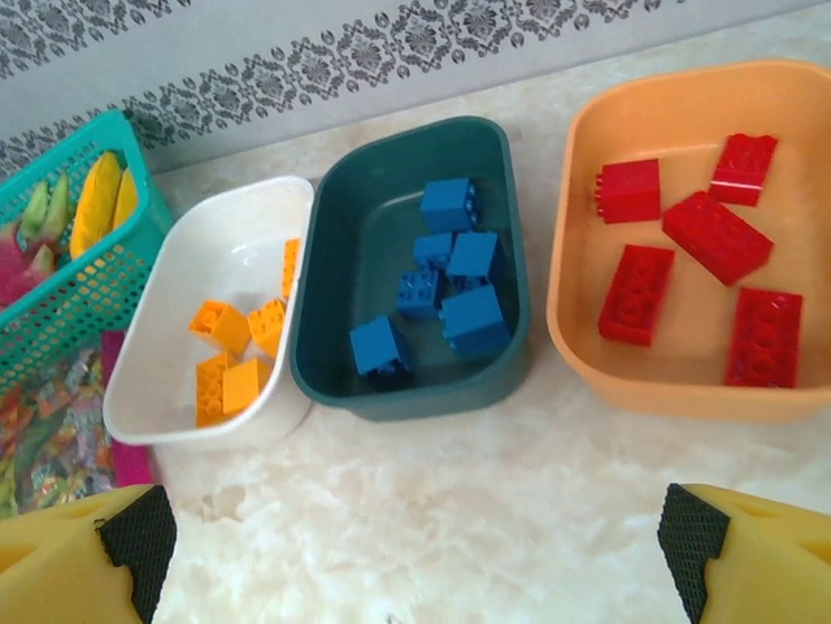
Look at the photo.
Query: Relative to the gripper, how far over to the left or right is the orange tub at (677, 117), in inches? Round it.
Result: 8 in to the right
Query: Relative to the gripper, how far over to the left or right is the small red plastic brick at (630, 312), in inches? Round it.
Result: 5 in to the right
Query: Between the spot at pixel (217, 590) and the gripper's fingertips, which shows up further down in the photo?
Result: the spot at pixel (217, 590)
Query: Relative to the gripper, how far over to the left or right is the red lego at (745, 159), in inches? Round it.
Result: 9 in to the right
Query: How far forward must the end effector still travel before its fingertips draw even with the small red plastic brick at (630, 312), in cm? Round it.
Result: 23 cm
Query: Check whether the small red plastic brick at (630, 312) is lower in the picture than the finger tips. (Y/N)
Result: N
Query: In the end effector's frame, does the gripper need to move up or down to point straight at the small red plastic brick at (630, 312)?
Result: down
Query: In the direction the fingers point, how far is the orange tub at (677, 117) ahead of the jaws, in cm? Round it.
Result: 34 cm
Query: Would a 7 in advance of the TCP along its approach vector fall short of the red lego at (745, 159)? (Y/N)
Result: Y
